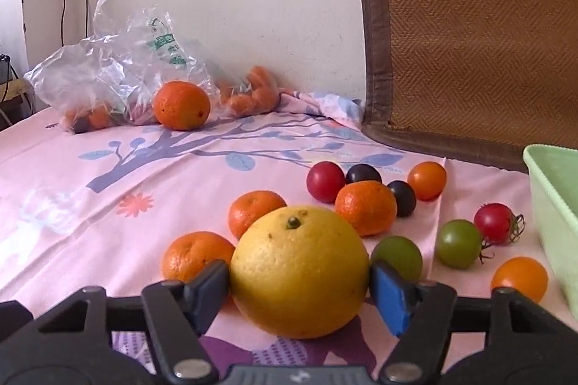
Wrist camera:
The woven brown cushion at column 506, row 25 would vanish from the frame earliest under a pan in which direction, right or left?
Answer:
left
Would cropping away the right half of the photo leave the part of the woven brown cushion at column 506, row 25 in it?
Answer:
no
